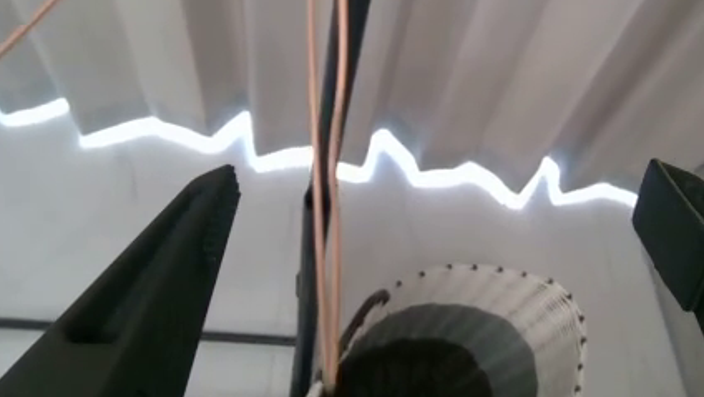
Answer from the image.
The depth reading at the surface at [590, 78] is 99.0 cm.
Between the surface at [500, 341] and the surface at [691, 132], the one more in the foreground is the surface at [500, 341].
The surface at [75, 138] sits 126.3 cm from the camera.
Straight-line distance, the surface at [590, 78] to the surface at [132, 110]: 100.6 cm.
